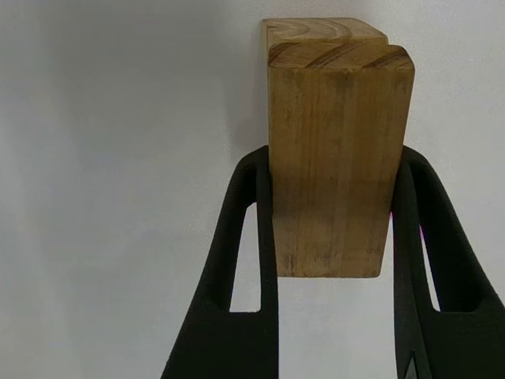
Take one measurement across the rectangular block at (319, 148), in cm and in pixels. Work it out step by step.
Real size ≈ 3.3 cm
Edges: (269, 149), (402, 147)
Apparent size = √((402 - 269)² + (149 - 147)²) = 133 px
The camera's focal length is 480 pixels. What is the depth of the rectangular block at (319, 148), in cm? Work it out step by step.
Distance from the camera = focal length · real size / apparent size = 480 · 3.3 / 133 = 11.9 cm
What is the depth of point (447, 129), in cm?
19.6
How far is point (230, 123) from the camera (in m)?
0.178
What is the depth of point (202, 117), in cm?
17.5
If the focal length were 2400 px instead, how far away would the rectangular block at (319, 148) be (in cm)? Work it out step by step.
Distance from the camera = focal length · real size / apparent size = 2400 · 3.3 / 133 = 59.5 cm
